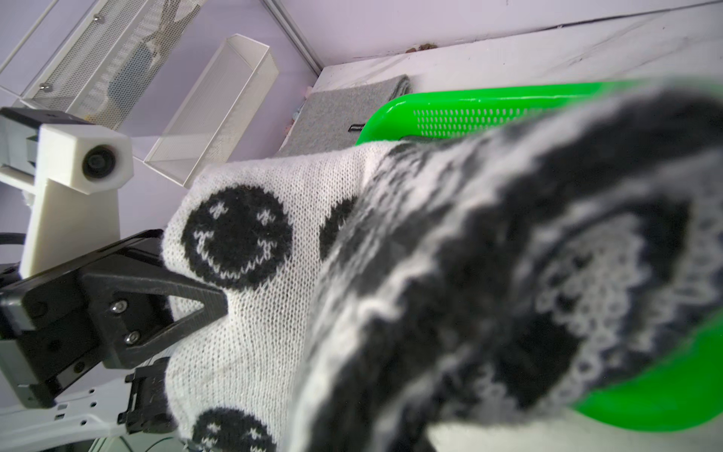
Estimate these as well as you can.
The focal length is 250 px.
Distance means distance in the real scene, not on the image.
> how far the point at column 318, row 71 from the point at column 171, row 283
~76.1 centimeters
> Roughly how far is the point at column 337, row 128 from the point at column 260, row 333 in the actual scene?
~47.7 centimeters
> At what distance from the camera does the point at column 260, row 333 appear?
~16.6 centimeters
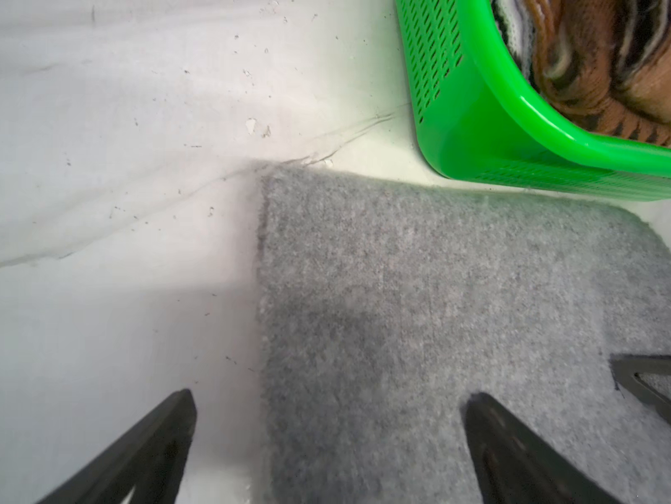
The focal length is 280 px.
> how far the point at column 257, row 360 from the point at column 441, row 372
~10.0 centimeters
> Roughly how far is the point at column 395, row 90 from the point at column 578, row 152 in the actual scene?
~14.2 centimeters
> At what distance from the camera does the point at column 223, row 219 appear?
~16.5 centimeters
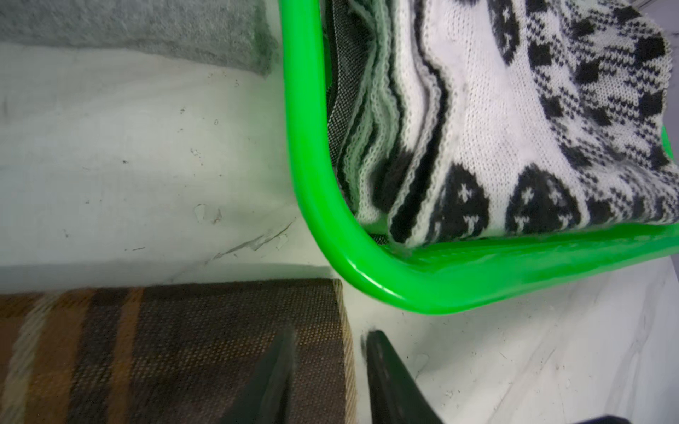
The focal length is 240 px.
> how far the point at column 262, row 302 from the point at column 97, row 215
~10.3 centimeters
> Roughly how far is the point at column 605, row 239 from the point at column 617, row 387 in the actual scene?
~25.5 centimeters
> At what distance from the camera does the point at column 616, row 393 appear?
~27.6 centimeters
